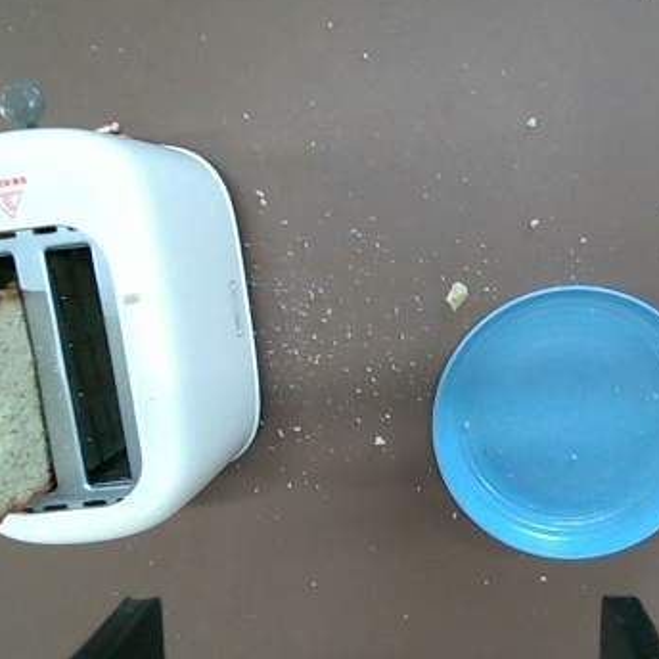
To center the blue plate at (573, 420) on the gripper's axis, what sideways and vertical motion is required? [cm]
To line the gripper up with the blue plate at (573, 420) in its own frame, it should move 11.3 centimetres right and 3.6 centimetres down.
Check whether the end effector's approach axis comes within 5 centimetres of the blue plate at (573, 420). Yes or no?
No.
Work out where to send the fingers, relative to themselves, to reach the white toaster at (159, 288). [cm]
13.1 centimetres left, 6.5 centimetres up and 22.7 centimetres forward to get there.
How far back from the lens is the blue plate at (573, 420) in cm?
Around 54.2 centimetres.
